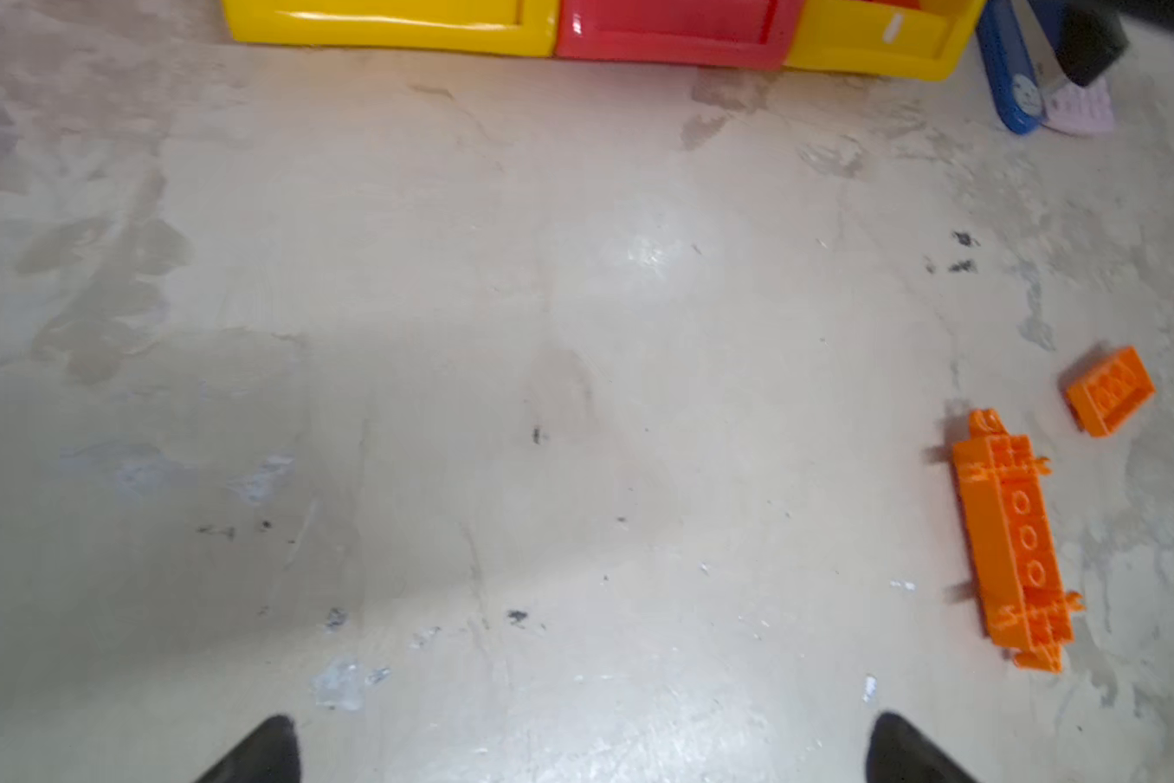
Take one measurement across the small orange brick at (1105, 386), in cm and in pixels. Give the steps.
Physical span ~ 4.0 cm
Edges: (1087, 368), (1132, 415)
Span in pixels = sqrt((1132 - 1087)**2 + (415 - 368)**2) = 65 px
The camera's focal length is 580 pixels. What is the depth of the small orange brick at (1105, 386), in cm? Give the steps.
Distance = focal length * physical span / span in pixels = 580 * 4.0 / 65 = 35.7 cm
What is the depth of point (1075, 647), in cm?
31.5
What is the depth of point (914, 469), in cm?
30.1
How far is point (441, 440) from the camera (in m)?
0.223
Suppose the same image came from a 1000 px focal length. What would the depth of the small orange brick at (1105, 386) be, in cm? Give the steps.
Distance = focal length * physical span / span in pixels = 1000 * 4.0 / 65 = 61.5 cm
